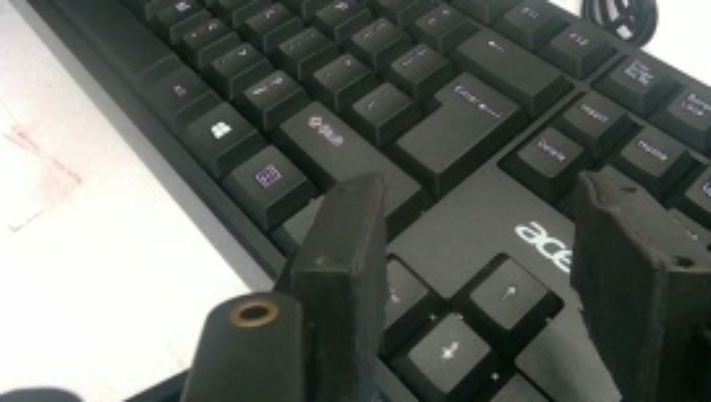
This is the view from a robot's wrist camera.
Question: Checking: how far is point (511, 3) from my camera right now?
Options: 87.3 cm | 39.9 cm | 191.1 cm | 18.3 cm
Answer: 18.3 cm

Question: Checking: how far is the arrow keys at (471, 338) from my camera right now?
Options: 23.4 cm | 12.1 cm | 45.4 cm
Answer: 12.1 cm

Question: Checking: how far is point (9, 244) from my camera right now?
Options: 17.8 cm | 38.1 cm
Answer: 17.8 cm

